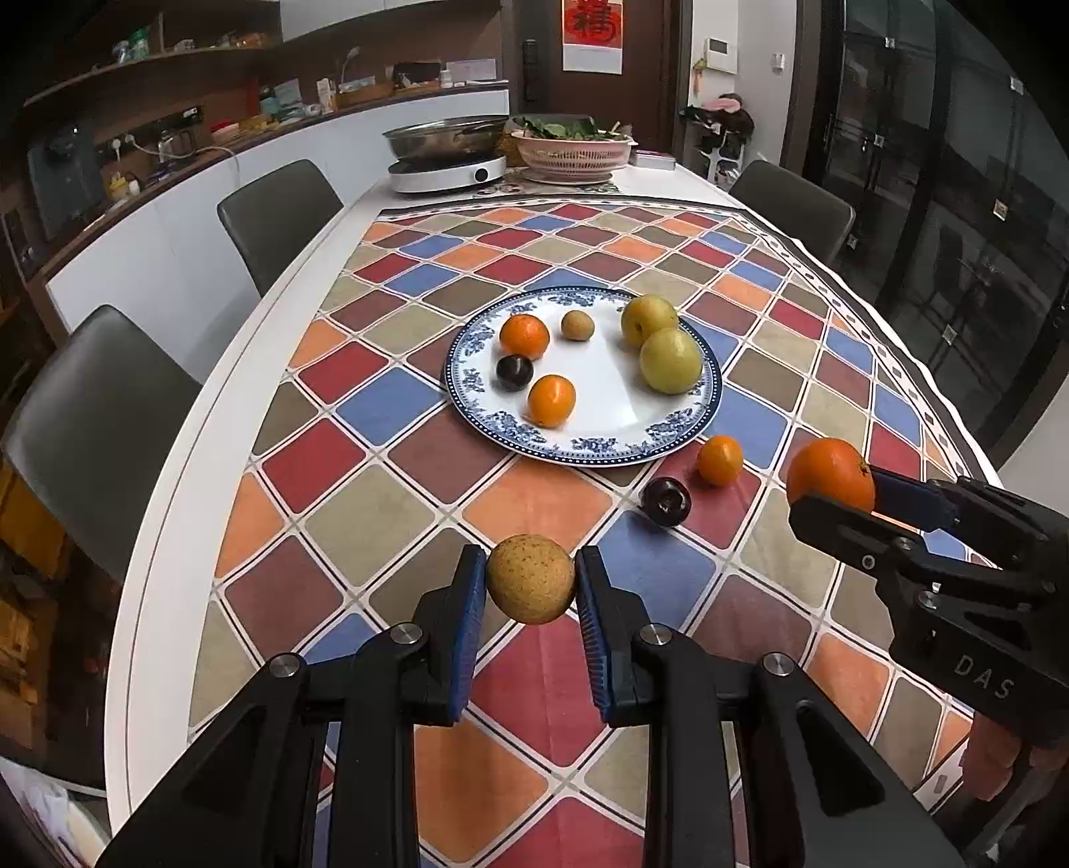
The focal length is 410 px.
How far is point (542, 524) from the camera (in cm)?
24.0
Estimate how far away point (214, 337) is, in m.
0.862
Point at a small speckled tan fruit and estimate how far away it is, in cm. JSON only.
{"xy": [530, 577], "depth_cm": 10.5}
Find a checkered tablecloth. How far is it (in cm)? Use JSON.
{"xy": [534, 507], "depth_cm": 24.7}
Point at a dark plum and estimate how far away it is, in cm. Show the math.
Position in the image: (666, 501)
Edges: (650, 519), (682, 484)
Apparent span = √((682 - 650)² + (519 - 484)²) = 47 px
Actual span ≈ 2.7 cm
Distance from the camera = focal length × actual span / apparent span = 410 × 2.7 / 47 = 23.6 cm
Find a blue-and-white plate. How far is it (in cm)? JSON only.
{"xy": [601, 440], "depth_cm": 26.6}
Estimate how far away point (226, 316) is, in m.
0.904
